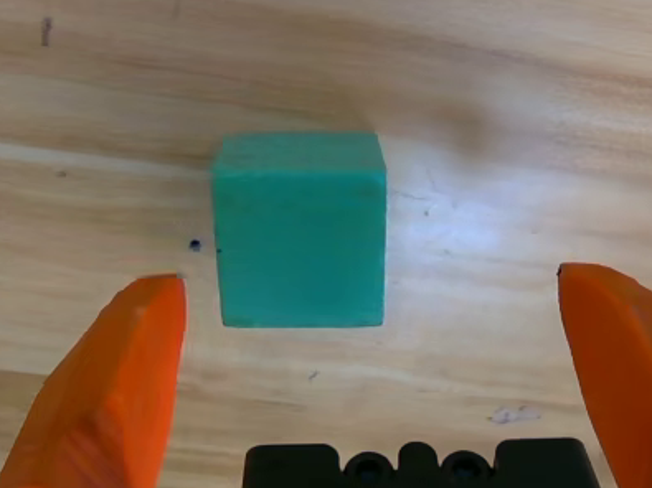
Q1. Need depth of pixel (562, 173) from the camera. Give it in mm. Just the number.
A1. 189

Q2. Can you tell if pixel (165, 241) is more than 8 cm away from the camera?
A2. yes

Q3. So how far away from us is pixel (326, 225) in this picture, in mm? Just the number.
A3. 150

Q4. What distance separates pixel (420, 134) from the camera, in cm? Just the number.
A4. 18.4

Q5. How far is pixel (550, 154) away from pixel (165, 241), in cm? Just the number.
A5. 11.6

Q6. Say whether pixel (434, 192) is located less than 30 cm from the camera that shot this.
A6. yes

